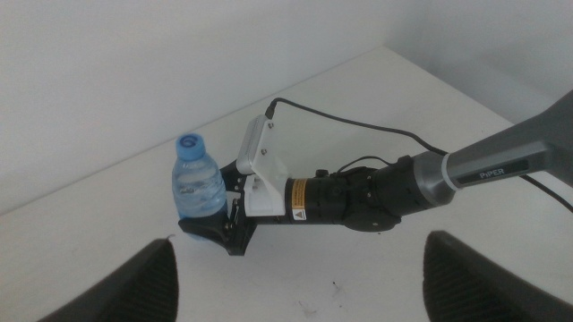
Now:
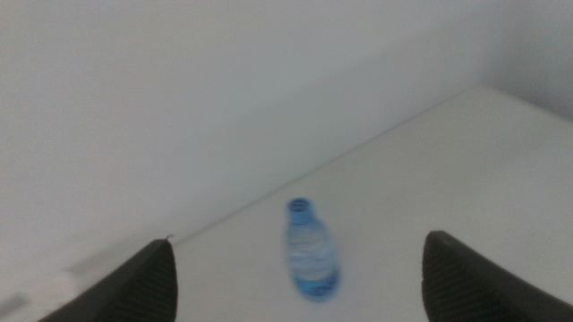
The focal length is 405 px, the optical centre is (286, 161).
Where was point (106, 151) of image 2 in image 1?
out of view
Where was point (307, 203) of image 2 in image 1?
[196, 138]
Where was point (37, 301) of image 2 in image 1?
out of view
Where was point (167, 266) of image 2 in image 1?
on the gripper
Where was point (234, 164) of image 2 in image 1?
[121, 96]
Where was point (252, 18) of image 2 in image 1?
out of view
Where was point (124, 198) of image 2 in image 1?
out of view
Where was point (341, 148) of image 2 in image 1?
[241, 91]
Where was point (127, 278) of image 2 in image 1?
on the gripper
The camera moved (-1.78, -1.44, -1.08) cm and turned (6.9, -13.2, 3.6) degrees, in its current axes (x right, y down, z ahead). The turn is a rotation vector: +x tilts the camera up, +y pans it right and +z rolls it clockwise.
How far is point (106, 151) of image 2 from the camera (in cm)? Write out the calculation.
Same point in image 1: out of view, so can't triangulate
Depth ≈ 54.2 cm
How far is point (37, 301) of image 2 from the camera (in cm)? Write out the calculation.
Same point in image 1: out of view, so can't triangulate
Depth ≈ 60.2 cm
